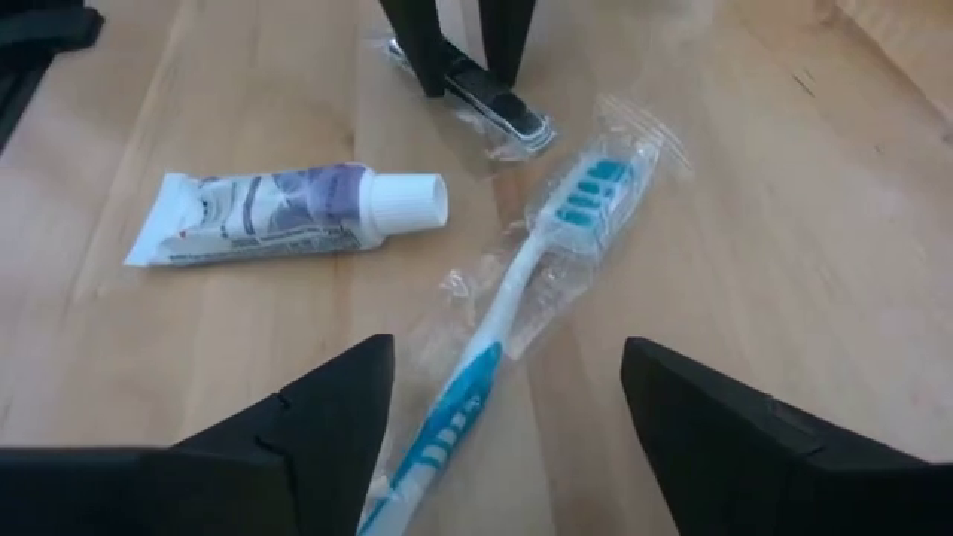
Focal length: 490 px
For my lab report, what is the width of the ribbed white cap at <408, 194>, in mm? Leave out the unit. 22
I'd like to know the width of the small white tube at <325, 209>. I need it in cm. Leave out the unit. 2.4
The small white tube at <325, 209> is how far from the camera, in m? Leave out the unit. 0.131
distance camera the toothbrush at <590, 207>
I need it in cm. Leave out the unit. 13.0
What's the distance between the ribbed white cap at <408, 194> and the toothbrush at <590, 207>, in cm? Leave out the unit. 4.9
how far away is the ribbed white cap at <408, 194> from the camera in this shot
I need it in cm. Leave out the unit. 13.2
